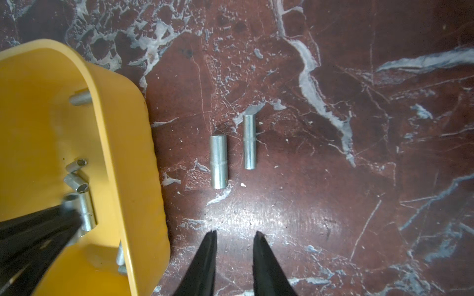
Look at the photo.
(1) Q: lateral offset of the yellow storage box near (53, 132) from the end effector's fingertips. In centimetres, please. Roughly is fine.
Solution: Left 23 centimetres.
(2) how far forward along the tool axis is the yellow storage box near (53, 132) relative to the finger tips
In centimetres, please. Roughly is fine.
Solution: 13 centimetres.
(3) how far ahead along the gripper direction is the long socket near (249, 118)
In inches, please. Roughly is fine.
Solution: 3 inches.
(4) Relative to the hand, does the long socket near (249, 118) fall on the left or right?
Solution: Right.
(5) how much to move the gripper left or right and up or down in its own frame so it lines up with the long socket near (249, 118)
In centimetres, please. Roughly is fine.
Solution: Right 1 centimetre, up 4 centimetres.
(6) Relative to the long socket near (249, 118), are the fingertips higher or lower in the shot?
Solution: The fingertips are lower in the shot.
